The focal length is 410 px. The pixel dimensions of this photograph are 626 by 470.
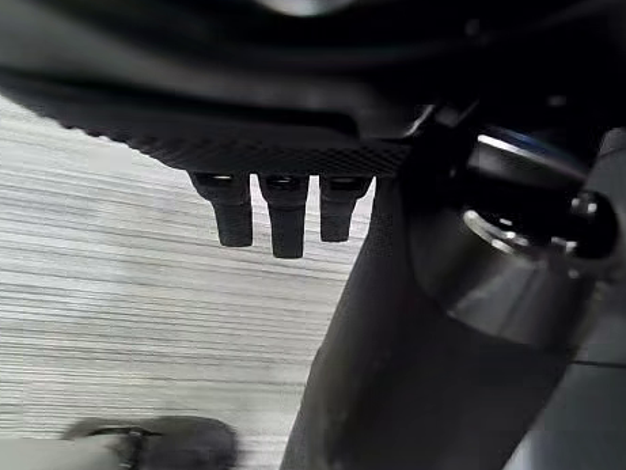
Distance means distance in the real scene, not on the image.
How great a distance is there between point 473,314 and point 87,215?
22.08 inches

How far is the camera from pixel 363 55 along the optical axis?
0.051 m

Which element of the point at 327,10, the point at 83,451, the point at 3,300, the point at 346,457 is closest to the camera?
the point at 327,10

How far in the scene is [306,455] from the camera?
78 millimetres

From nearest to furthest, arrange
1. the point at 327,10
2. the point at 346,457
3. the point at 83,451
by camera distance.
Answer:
the point at 327,10 < the point at 346,457 < the point at 83,451

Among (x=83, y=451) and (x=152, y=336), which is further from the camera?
(x=152, y=336)

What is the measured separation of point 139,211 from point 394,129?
1.759 ft

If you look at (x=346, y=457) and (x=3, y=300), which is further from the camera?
(x=3, y=300)

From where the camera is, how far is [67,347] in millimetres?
479

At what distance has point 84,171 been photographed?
54.1 centimetres

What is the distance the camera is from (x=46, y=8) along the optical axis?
0.162 feet

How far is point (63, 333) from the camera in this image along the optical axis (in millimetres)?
482

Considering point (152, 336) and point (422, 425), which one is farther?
point (152, 336)

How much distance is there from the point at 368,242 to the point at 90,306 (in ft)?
1.683

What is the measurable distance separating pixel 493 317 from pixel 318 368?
0.127ft

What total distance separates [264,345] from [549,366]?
502 mm

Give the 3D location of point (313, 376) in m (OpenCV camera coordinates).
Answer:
(0.000, 0.029, 0.082)

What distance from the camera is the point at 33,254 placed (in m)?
0.499

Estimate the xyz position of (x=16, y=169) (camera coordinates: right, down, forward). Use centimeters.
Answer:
(-36.1, -7.9, 52.3)

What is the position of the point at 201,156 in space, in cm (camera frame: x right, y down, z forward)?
(-2.0, -1.4, 7.7)

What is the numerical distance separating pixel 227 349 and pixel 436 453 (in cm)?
48.7

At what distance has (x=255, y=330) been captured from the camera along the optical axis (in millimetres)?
534

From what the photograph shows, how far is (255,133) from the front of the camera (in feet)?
0.215
